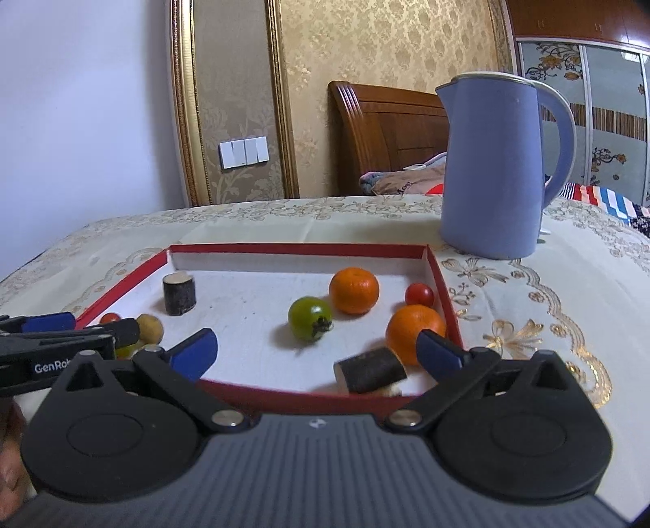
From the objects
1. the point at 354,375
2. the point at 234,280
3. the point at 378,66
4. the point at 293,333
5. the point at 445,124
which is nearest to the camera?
the point at 354,375

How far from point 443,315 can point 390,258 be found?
104 mm

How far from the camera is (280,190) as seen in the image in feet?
3.620

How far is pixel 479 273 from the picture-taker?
300mm

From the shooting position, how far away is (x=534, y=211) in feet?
1.010

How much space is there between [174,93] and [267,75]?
0.342 m

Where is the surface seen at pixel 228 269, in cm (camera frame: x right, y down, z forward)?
(-10.4, 1.6, 35.0)

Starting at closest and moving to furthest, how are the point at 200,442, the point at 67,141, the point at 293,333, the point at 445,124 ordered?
the point at 200,442 < the point at 293,333 < the point at 67,141 < the point at 445,124

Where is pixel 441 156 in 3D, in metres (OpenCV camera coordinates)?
(0.659, -0.528, 1.435)

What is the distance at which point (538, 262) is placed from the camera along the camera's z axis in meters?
0.305

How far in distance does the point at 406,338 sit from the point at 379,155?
3.773 feet

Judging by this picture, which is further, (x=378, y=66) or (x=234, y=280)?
(x=378, y=66)

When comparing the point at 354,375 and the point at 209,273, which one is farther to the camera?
the point at 209,273

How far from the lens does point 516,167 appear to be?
291 mm

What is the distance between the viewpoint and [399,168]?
4.253ft

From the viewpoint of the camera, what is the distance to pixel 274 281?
321 millimetres

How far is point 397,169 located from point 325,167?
0.334 metres

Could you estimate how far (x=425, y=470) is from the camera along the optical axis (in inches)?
1.61

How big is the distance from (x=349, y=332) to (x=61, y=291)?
1.402ft

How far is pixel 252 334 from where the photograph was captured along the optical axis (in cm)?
24.6

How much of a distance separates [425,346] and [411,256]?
0.198 meters

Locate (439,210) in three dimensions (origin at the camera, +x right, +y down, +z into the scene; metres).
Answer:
(0.218, -0.081, 0.503)
